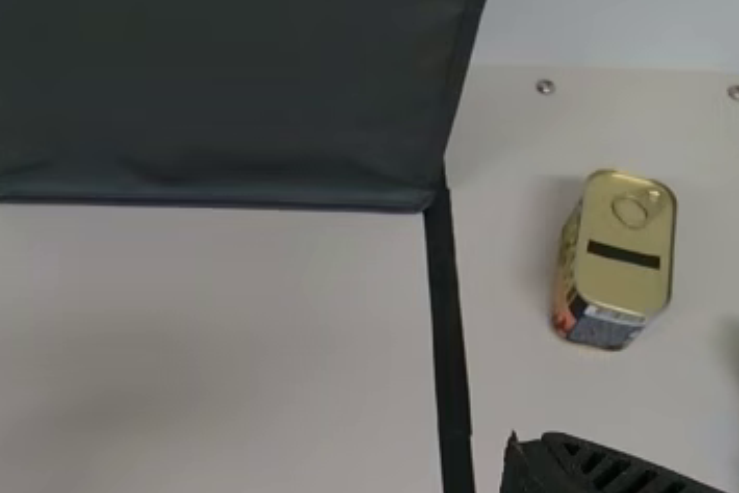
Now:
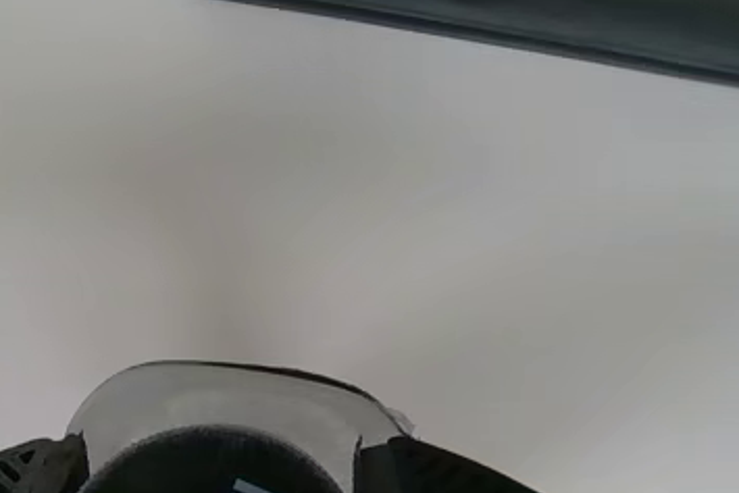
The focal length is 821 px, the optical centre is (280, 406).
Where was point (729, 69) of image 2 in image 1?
[339, 202]
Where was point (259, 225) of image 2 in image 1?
[44, 336]
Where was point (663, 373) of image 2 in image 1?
[327, 388]
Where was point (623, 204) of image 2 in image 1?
[287, 290]
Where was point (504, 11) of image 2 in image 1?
[190, 186]
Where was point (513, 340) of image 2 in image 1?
[224, 382]
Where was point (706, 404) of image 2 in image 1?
[359, 403]
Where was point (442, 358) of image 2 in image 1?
[177, 401]
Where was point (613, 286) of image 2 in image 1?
[286, 339]
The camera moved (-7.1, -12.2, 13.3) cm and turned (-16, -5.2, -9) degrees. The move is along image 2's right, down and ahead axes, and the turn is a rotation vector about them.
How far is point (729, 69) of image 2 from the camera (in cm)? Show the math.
Same point in image 1: (339, 202)
Lens distortion: small
With the camera's turn undone = (339, 202) rotated by (16, 5.2, 9) degrees = (482, -51)
Disparity in x = 482 - 729 = -247 px
Pixels from centre = 482 - 280 = 202 px
Depth = (focal length * move right - pixels from centre * move ahead) / disparity = (821 * (-7.1) - 202 * 13.3) / (-247) = (-5829.1 - 2686.6) / (-247) = -8515.7 / (-247) = 34.5 cm
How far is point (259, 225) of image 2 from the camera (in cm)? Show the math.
Same point in image 1: (44, 336)
Lens distortion: small
With the camera's turn undone = (44, 336) rotated by (16, 5.2, 9) degrees = (142, 65)
Disparity in y = 65 - 225 = -160 px
Pixels from centre = 65 - 406 = -341 px
Depth = (focal length * move down - pixels from centre * move ahead) / disparity = (821 * (-12.2) - (-341) * 13.3) / (-160) = (-10016.2 - (-4535.3)) / (-160) = -5480.9 / (-160) = 34.3 cm
